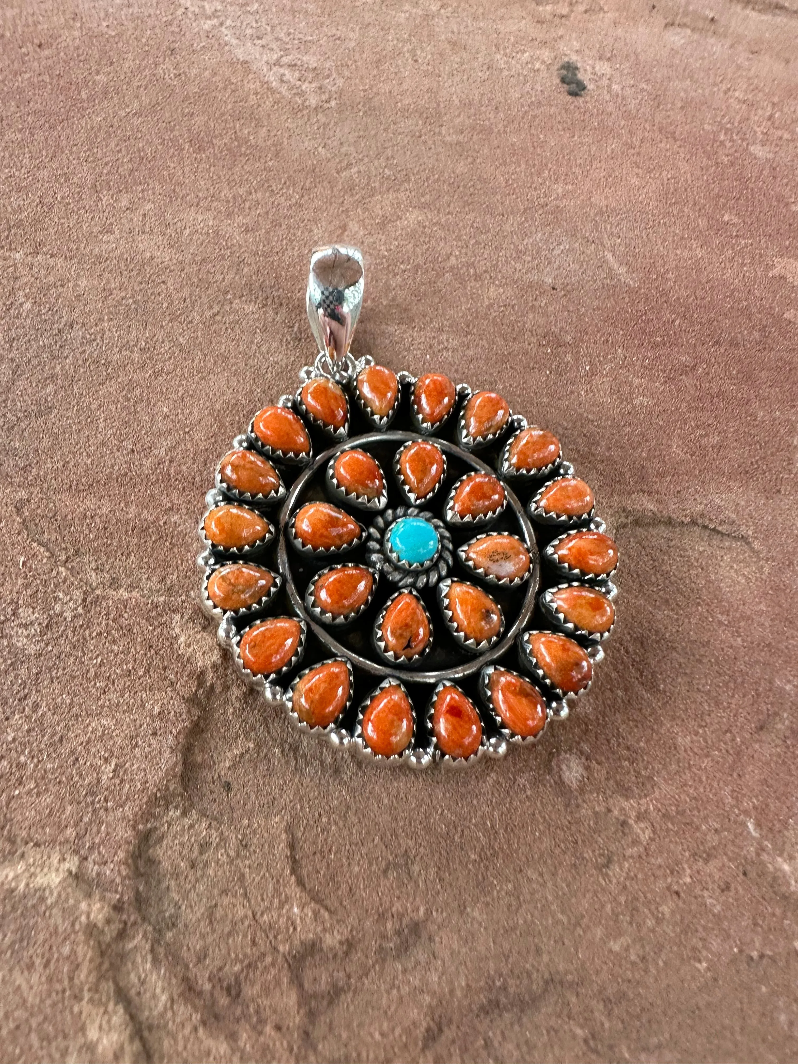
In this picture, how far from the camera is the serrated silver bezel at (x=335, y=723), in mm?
109 mm
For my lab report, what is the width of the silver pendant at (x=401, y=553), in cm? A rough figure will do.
4 cm
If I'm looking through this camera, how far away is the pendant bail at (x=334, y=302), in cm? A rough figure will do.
13 cm
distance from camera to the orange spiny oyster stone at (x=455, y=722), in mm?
109 mm
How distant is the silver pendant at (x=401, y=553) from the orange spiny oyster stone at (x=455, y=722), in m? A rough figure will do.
0.02 m
